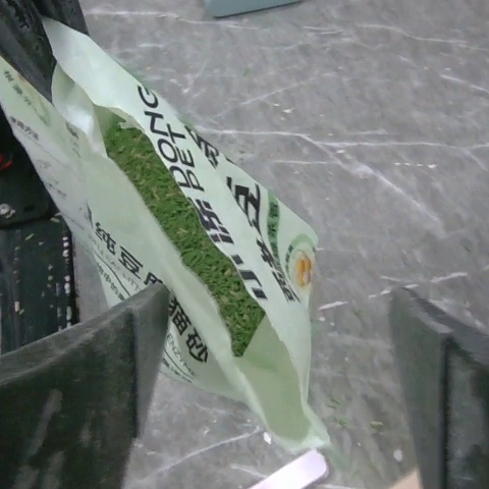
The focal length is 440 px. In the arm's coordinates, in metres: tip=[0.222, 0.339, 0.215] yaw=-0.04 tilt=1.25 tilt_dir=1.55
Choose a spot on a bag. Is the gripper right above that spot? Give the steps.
Bag: at (101, 97)
Spot straight below the gripper: (301, 366)
Gap right in the image ≈ -0.046 m
Gap up in the image ≈ 0.043 m
Image right, in the arm's axes = (cos(yaw), sin(yaw)) = (cos(-0.04), sin(-0.04)) = (0.999, -0.040)
Image up, in the arm's axes = (-sin(yaw), cos(yaw)) = (0.040, 0.999)
Move = gap right × image right + gap up × image up = -0.046 × (0.999, -0.040) + 0.043 × (0.040, 0.999) = (-0.044, 0.045) m
Goal = tip + move = (0.222, 0.339) + (-0.044, 0.045) = (0.178, 0.384) m
Distance to move = √((-0.044)² + 0.045²) = 0.063 m
Lined up (within 0.02 m)? 0.063 ≥ 0.02, so no
